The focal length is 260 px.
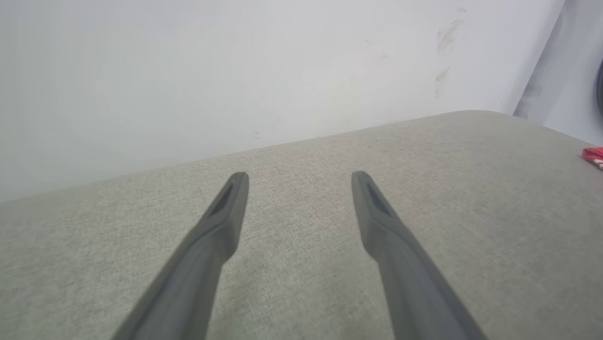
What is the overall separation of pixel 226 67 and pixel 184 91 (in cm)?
7.0

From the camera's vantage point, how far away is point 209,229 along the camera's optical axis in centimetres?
7.6

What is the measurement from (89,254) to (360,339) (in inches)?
6.51

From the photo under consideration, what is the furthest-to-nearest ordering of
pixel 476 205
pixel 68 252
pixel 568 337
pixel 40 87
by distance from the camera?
pixel 40 87, pixel 476 205, pixel 68 252, pixel 568 337

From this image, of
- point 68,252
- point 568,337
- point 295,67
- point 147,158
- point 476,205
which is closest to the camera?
point 568,337

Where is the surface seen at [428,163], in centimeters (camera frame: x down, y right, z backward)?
(-0.7, 13.2, -26.8)

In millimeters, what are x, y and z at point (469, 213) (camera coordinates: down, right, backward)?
(34, 132, -202)

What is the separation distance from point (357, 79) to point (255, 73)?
0.208 metres

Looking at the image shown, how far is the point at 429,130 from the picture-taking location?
1.189ft

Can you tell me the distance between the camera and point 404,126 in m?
0.383

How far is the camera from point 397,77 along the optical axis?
554mm

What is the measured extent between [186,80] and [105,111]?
0.111 meters

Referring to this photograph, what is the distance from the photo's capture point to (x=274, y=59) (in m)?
0.415

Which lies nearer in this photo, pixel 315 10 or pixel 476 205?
pixel 476 205

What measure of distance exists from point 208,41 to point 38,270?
0.318 meters

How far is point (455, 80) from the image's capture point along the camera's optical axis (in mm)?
644

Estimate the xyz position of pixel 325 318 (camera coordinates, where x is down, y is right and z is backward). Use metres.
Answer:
(0.074, 0.012, -0.132)

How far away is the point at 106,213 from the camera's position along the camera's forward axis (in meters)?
0.199

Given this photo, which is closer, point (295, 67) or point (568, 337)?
point (568, 337)

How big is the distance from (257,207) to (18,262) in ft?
0.486

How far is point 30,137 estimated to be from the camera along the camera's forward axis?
31.7cm

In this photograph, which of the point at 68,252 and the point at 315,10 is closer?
the point at 68,252

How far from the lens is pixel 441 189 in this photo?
0.229 meters
